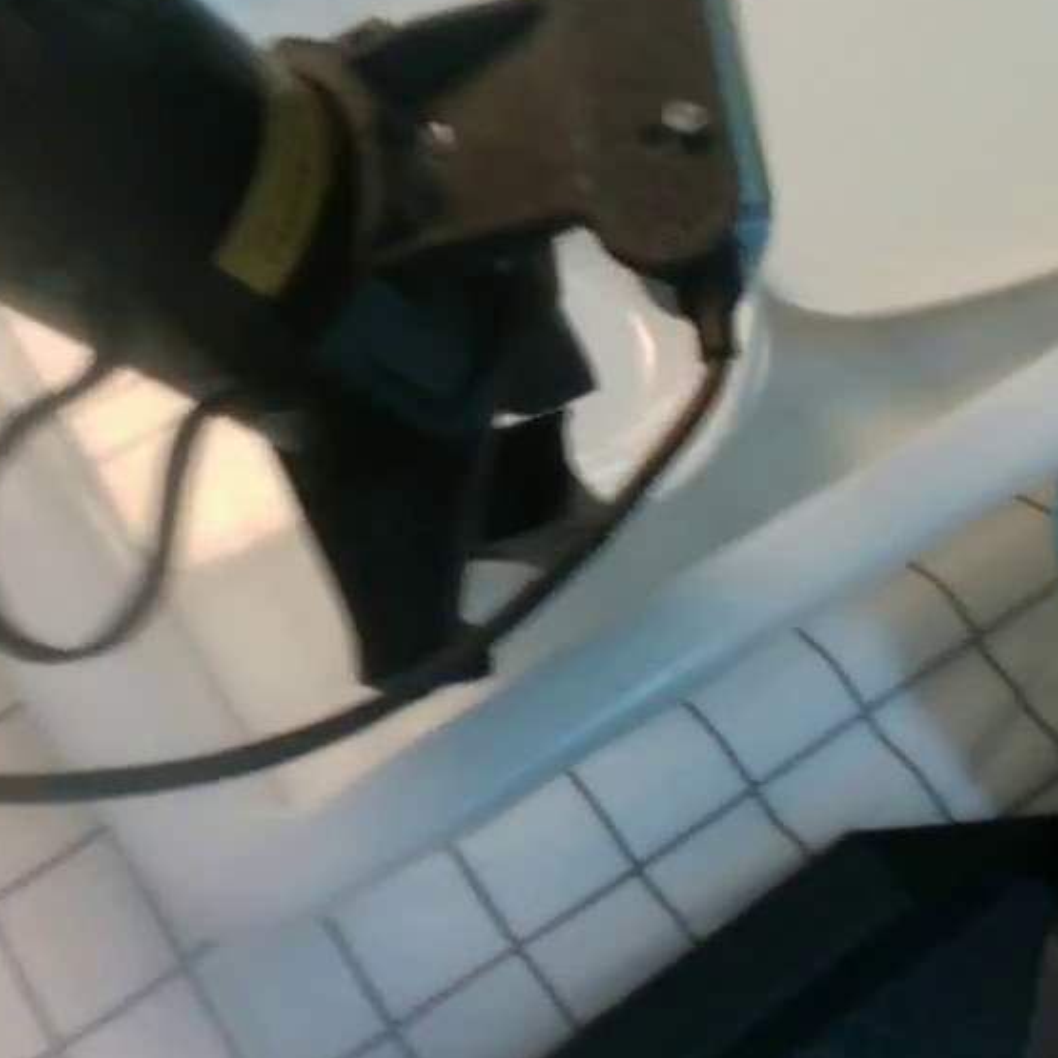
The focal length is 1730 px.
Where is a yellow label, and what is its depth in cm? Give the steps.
Position in the image: (269, 239)
Opposite edges: (252, 289), (312, 88)
Apparent size = sqrt((312 - 252)^2 + (289 - 88)^2) = 210 px
True size: about 3.6 cm
Depth = focal length * true size / apparent size = 1730 * 3.6 / 210 = 29.7 cm
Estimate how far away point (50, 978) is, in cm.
47.5
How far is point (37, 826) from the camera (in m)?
0.490
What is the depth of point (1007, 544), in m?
0.510
